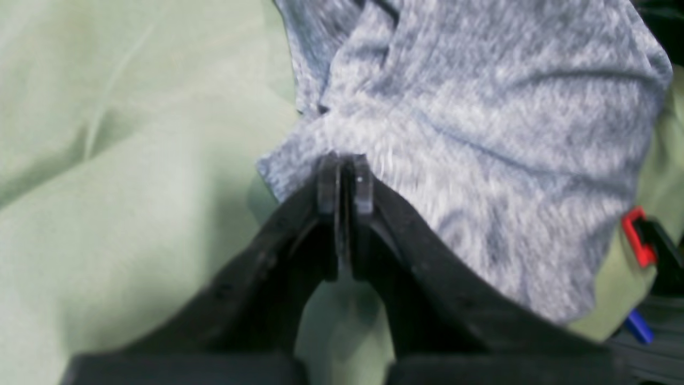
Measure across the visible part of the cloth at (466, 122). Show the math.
True size ~ 18.7 cm
Opposite edges: (294, 71), (637, 174)
Size in the image = sqrt((637 - 294)**2 + (174 - 71)**2) = 358 px
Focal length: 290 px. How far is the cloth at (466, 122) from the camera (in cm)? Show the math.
Depth = focal length * true size / size in the image = 290 * 18.7 / 358 = 15.1 cm
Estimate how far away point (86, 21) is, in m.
0.12
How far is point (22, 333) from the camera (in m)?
0.11
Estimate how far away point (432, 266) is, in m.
0.07
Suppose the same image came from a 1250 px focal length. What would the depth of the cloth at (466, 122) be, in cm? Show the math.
Depth = focal length * true size / size in the image = 1250 * 18.7 / 358 = 65.3 cm
